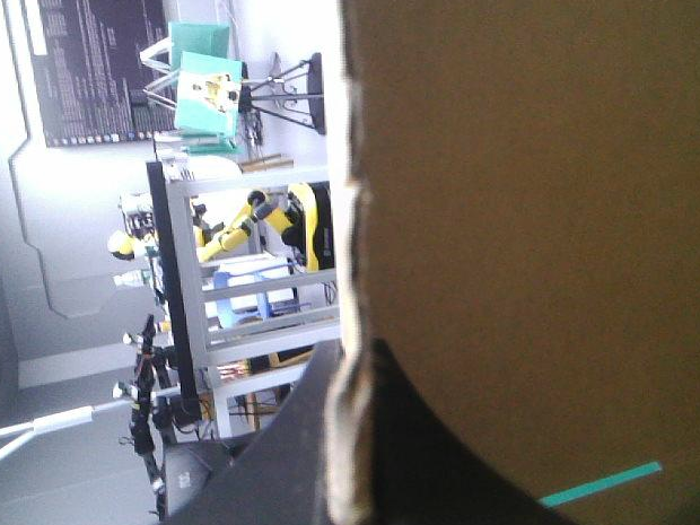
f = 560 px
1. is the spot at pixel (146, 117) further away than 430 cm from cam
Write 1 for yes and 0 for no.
0
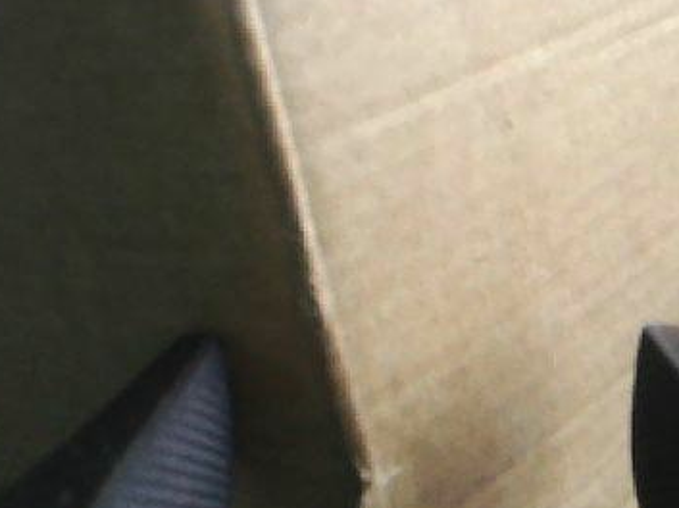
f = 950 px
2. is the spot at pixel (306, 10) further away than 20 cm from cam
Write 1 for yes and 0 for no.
0
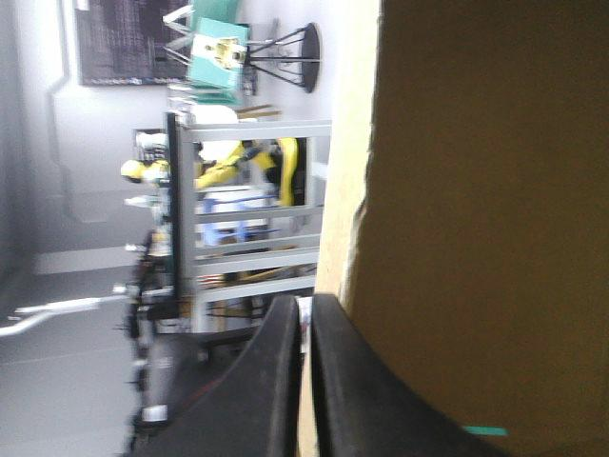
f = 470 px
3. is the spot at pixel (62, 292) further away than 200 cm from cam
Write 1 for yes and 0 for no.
1
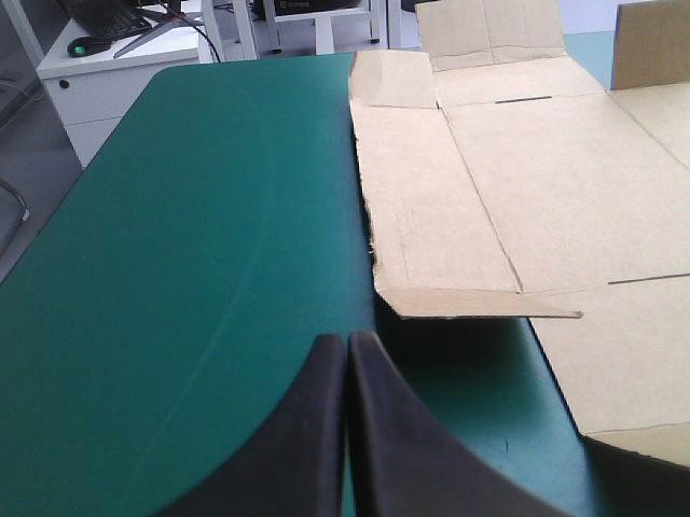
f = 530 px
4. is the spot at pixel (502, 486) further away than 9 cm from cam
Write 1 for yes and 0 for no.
0
